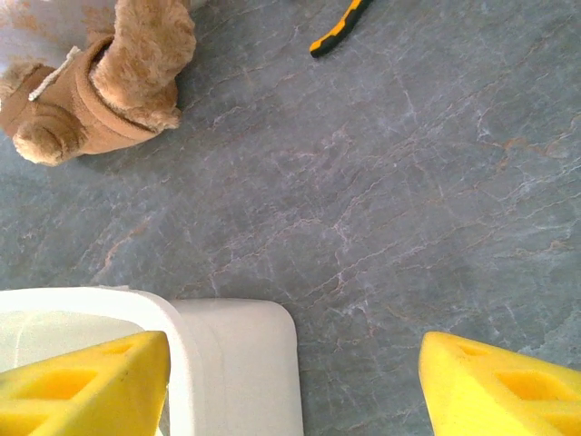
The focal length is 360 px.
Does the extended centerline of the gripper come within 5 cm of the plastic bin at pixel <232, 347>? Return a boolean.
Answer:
false
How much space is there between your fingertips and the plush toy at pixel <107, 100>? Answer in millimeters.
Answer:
It's 340 mm.
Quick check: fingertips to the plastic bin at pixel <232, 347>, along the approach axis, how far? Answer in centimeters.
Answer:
Still 10.6 cm.
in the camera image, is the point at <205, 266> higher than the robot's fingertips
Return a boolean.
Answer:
True.
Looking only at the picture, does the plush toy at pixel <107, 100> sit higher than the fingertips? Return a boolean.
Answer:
True.
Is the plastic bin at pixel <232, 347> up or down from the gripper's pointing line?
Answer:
Shift down.
